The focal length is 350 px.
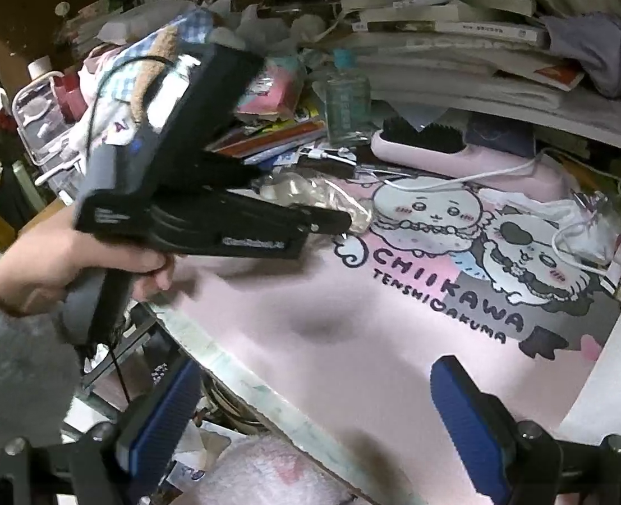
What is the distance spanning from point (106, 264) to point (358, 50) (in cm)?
38.6

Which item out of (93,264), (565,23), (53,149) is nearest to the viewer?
(93,264)

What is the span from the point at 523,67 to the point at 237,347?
35.4 cm

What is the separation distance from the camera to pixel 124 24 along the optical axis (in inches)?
18.57

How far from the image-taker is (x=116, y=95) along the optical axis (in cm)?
32.1

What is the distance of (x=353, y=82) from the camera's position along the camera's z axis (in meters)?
0.322

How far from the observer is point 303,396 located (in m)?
0.189

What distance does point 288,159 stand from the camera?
0.369 metres

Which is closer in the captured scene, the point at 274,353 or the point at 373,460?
the point at 373,460

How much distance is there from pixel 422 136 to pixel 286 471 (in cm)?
36.9

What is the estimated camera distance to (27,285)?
152mm

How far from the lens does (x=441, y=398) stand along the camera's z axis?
0.106m

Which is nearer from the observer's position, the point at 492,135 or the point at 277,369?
the point at 277,369

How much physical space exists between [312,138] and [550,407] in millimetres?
353

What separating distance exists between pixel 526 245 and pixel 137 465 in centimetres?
28.6

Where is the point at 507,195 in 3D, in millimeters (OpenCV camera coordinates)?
(175, -53, 269)

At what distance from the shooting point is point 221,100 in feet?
0.446

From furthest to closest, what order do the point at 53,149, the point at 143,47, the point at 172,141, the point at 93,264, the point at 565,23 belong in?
the point at 53,149 → the point at 143,47 → the point at 565,23 → the point at 93,264 → the point at 172,141

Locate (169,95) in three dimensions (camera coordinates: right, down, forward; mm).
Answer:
(-61, -68, 128)

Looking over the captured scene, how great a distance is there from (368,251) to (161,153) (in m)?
0.171

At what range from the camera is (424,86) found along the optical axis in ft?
1.024

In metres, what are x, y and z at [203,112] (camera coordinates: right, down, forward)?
(-0.046, -0.061, 0.136)

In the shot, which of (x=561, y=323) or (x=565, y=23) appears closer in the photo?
(x=561, y=323)
